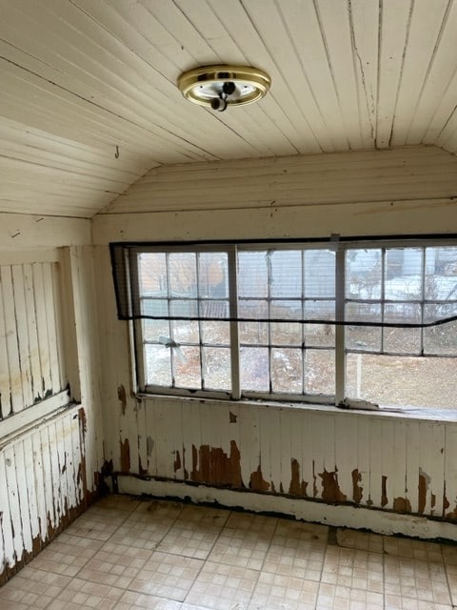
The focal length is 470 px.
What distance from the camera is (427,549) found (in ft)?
9.23

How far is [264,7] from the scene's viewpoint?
104 cm

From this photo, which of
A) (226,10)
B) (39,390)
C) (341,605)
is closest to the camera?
(226,10)

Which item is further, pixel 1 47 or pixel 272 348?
pixel 272 348

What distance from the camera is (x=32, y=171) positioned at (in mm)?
2281

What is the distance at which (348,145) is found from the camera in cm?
258

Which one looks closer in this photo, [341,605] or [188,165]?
[341,605]

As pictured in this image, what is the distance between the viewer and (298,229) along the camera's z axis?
2.88 metres

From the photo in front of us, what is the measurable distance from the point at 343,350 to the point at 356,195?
95 centimetres

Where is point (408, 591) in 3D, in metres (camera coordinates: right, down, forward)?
(0.96, 1.52, 2.48)

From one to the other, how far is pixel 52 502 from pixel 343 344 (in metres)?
2.13

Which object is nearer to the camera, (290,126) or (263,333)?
(290,126)

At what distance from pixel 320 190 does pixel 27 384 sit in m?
2.14

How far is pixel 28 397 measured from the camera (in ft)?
9.43

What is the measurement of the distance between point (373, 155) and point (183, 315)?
5.12 feet

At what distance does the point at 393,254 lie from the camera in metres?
2.75

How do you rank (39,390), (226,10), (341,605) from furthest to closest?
(39,390), (341,605), (226,10)

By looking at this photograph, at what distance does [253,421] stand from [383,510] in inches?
38.6

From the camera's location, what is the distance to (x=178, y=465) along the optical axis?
3.39 meters

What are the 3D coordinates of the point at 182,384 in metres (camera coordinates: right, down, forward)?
(-0.33, 0.57, 3.35)

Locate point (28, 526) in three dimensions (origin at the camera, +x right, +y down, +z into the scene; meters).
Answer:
(-1.21, 1.33, 2.82)

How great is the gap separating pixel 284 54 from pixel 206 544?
2.75 metres

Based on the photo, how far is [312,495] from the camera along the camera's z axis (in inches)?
122
